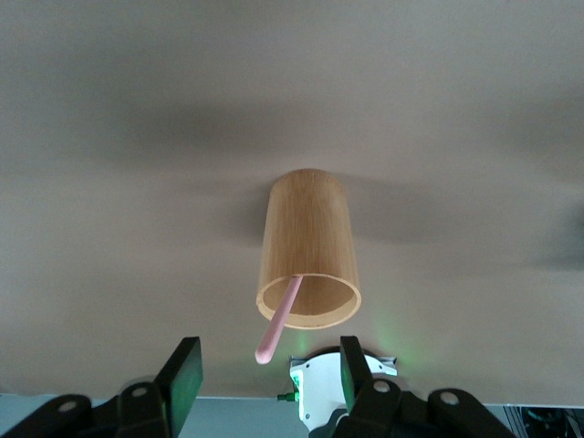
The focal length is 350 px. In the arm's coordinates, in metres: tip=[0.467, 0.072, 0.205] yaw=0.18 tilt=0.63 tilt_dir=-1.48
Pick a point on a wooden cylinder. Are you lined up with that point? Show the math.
Wooden cylinder: pixel (307, 234)
Going straight down, the gripper lands at: (294, 130)
Offset right in the picture ≈ 0.014 m
Offset up in the picture ≈ -0.052 m
Picture right, in the arm's axes = (cos(yaw), sin(yaw)) = (cos(0.18), sin(0.18)) = (0.984, 0.179)
Picture up, in the arm's axes = (-sin(yaw), cos(yaw)) = (-0.179, 0.984)
Move = offset right * picture right + offset up * picture up = 0.014 * (0.984, 0.179) + (-0.052) * (-0.179, 0.984) = (0.023, -0.049) m
Target = tip + move = (0.467, 0.072) + (0.023, -0.049) = (0.490, 0.023) m
Length of the move = sqrt(0.023^2 + (-0.049)^2) = 0.054 m
Lined up (within 0.02 m)? 0.054 >= 0.02, so no
